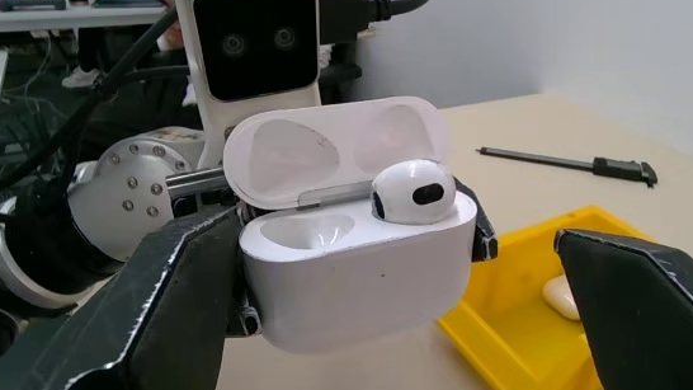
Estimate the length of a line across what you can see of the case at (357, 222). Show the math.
Real size ~ 5.4 cm
Endpoints: (334, 107), (380, 335)
Size in the image = sqrt((380 - 334)**2 + (335 - 107)**2) = 233 px
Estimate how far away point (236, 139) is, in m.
0.111
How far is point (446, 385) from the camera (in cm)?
34.6
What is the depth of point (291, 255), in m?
0.098
